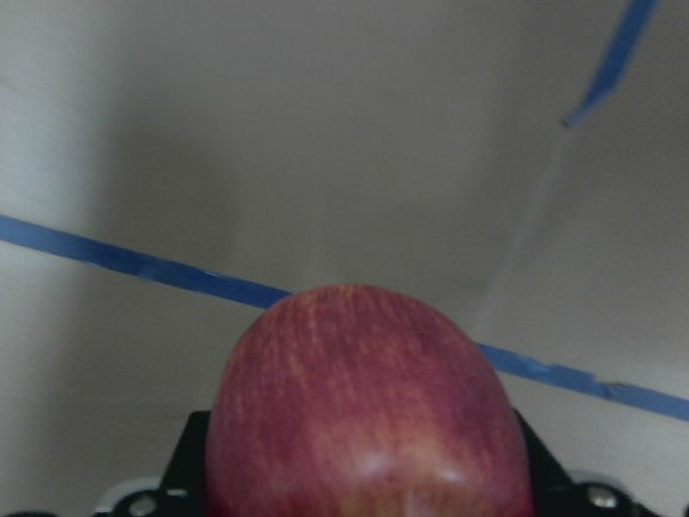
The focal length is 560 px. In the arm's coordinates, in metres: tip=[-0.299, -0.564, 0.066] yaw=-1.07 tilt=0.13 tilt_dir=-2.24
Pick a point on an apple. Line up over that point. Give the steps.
Apple: at (359, 408)
Going straight down, the gripper lands at: (329, 327)
Offset right in the image ≈ -0.003 m
Offset up in the image ≈ 0.032 m (measured in the arm's xy plane; from this camera angle, the point appears below the landing spot)
Image right, in the arm's axes = (cos(yaw), sin(yaw)) = (cos(-1.07), sin(-1.07)) = (0.480, -0.877)
Image up, in the arm's axes = (-sin(yaw), cos(yaw)) = (0.877, 0.480)
Move = offset right * image right + offset up * image up = -0.003 * (0.480, -0.877) + 0.032 * (0.877, 0.480) = (0.027, 0.018) m
Goal = tip + move = (-0.299, -0.564) + (0.027, 0.018) = (-0.272, -0.546) m
Distance to move = sqrt(0.027^2 + 0.018^2) = 0.032 m
Lined up before the move (within 0.02 m)? 0.032 >= 0.02, so no
